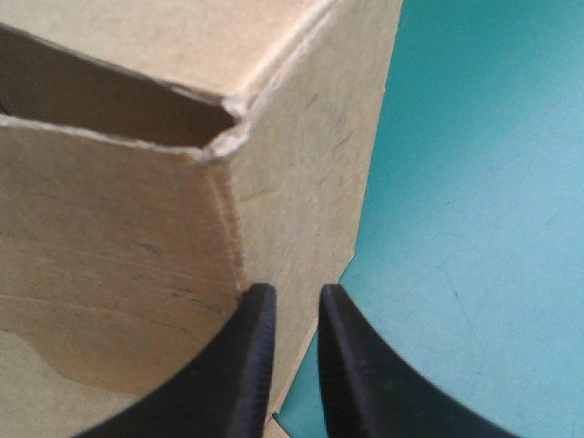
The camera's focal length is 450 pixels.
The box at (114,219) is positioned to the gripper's left.
